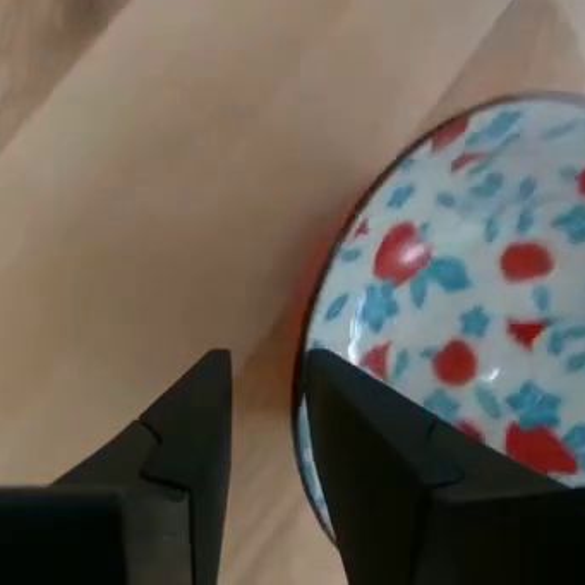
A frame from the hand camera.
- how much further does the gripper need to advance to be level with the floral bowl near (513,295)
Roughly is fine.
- Approx. 6 centimeters.
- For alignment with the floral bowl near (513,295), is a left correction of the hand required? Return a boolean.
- False
